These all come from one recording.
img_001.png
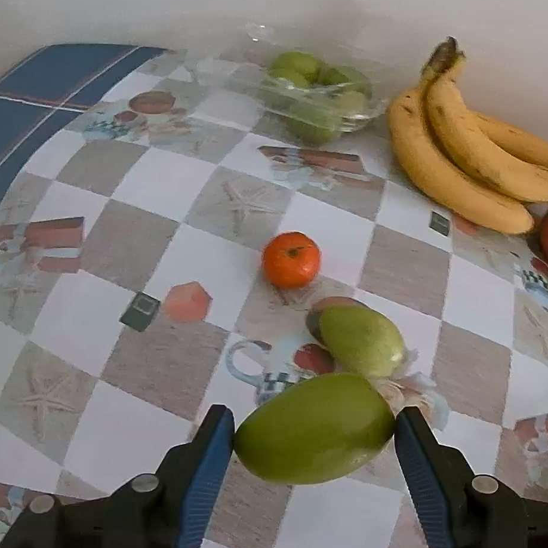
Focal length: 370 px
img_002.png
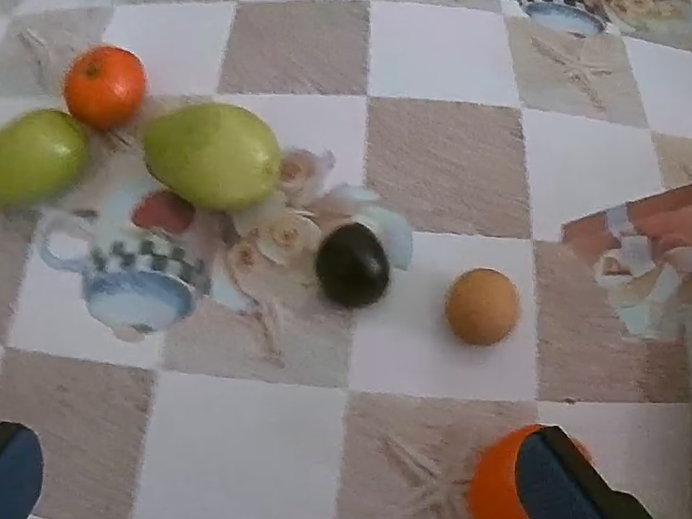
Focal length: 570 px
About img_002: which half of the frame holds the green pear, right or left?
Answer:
left
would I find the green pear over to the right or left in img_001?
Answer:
right
